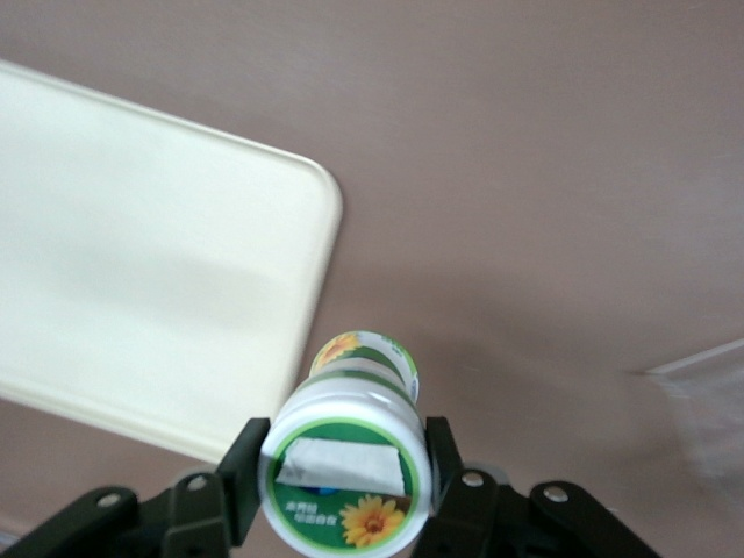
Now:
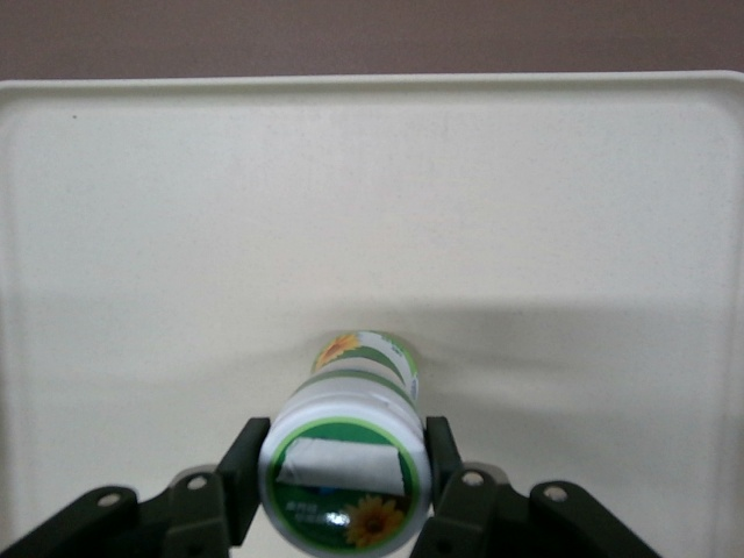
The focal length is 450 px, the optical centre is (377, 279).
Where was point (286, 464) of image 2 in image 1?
moved
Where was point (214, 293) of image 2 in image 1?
[7, 201]
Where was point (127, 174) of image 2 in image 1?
out of view
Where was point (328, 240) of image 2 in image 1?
[82, 189]
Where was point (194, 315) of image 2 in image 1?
out of view
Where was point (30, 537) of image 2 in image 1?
on the gripper
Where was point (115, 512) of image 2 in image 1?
on the gripper
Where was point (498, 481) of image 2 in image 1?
on the gripper
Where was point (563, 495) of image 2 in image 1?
on the gripper
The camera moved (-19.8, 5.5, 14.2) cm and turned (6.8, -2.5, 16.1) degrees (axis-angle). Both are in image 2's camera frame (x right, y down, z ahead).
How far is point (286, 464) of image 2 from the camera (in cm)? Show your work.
Match in image 1: it moved, so can't triangulate
Depth by eye ≈ 12.7 cm
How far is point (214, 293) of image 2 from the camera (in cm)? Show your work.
Match in image 1: (7, 201)
Lens distortion: small
With the camera's turn undone = (7, 201) rotated by (-6.8, 2.5, -16.1) degrees = (39, 355)
Shift in x = 39 - 214 = -175 px
Pixels from centre = 39 - 377 = -338 px
Depth = (focal length · move right - pixels from centre · move ahead) / shift = (450 · (-19.8) - (-338) · 14.2) / (-175) = (-8910 - (-4799.6)) / (-175) = -4110.4 / (-175) = 23.5 cm
